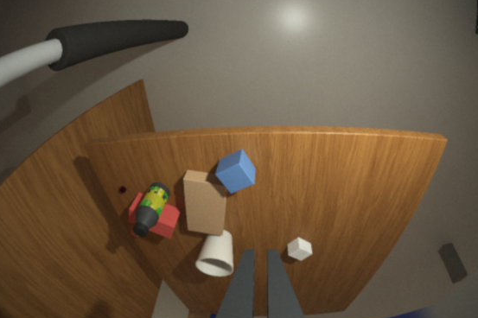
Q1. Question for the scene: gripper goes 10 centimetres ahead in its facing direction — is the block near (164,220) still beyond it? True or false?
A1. true

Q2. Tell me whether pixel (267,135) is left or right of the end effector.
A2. Pretty sure it's right.

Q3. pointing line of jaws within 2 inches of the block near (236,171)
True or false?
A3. false

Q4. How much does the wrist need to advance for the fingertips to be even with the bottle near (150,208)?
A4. 20.2 centimetres in the pointing direction.

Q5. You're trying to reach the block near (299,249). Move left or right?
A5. Pretty sure it's right.

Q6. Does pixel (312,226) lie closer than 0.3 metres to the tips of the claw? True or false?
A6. false

